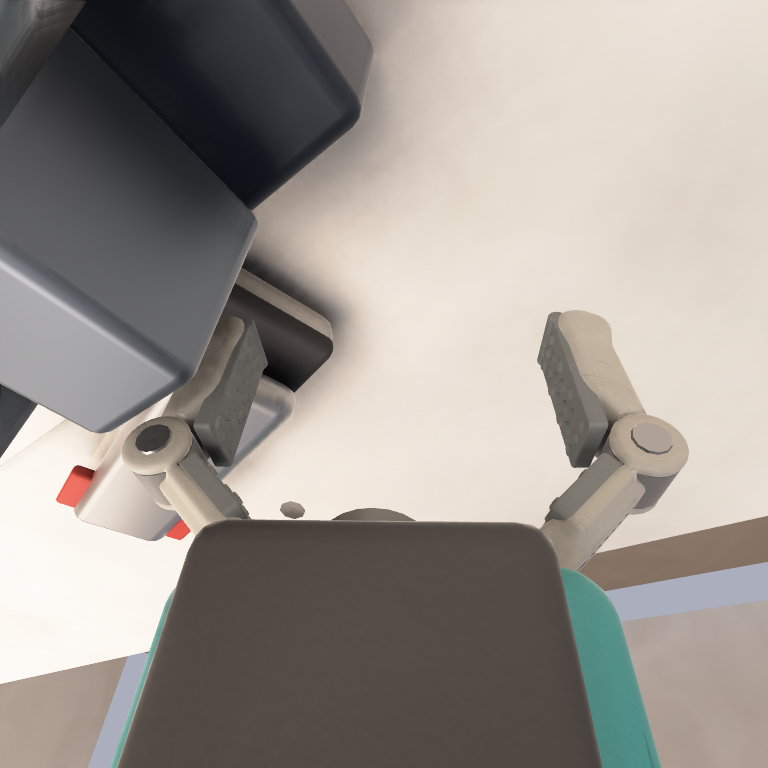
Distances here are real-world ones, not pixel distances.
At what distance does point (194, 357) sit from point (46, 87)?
45 millimetres

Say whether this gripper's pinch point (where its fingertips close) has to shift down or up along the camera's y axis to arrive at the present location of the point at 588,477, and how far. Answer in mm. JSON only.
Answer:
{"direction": "down", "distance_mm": 28}

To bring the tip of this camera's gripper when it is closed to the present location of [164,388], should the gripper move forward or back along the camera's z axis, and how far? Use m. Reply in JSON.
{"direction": "back", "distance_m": 0.046}

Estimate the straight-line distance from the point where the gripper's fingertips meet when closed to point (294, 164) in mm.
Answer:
45

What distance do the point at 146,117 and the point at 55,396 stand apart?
5.2 centimetres

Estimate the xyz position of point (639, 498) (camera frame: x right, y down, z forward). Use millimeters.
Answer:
(44, 20, 83)

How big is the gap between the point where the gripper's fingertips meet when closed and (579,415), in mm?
47

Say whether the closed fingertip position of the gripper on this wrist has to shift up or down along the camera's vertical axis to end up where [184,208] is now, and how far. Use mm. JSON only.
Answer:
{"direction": "up", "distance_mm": 19}

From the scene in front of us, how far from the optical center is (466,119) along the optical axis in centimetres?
13.5

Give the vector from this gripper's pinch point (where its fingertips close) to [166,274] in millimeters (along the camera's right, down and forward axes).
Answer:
(-38, -5, -44)

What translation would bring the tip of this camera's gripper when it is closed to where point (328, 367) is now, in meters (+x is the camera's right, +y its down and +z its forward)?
(-0.028, 0.005, 0.091)

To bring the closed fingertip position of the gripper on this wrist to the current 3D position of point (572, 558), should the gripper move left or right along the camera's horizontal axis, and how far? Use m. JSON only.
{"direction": "right", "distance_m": 0.026}

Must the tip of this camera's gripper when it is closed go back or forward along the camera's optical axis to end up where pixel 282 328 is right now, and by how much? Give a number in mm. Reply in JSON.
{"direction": "forward", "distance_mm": 48}

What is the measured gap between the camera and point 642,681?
2405mm

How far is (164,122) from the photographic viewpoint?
92 millimetres

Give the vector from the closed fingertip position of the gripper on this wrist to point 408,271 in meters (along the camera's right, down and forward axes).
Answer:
(0.005, -0.029, 0.053)

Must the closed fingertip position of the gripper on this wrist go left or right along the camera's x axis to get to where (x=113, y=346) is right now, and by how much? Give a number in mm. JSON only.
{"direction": "left", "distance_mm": 42}

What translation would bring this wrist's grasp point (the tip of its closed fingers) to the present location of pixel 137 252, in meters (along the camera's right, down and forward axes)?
(-0.041, -0.008, -0.047)

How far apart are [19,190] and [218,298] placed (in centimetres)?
3.0

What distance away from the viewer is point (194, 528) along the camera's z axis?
3.23 inches
